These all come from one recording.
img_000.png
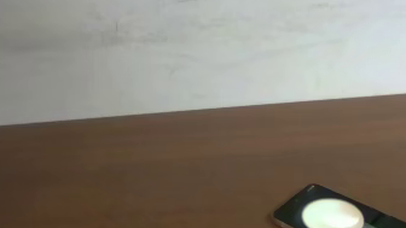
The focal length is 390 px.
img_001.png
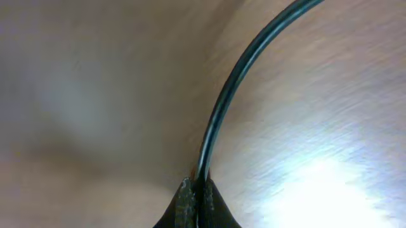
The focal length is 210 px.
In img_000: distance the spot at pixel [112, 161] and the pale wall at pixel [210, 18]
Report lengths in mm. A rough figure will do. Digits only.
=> 241
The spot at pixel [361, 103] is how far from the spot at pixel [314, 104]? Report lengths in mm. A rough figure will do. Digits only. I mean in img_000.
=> 72
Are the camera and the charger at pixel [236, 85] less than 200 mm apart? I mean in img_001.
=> yes
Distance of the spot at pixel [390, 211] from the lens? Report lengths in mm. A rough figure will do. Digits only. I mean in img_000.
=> 357
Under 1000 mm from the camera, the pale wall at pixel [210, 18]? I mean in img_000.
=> yes
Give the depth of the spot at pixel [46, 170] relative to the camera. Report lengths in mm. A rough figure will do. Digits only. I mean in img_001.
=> 107
